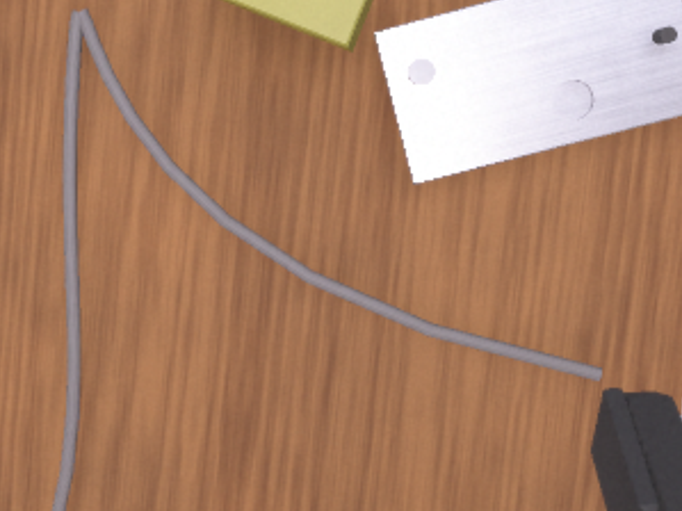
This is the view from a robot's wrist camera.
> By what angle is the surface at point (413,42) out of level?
0 degrees
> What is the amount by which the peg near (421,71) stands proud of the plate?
2cm
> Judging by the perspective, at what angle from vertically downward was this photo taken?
10 degrees
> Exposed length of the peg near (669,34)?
1cm
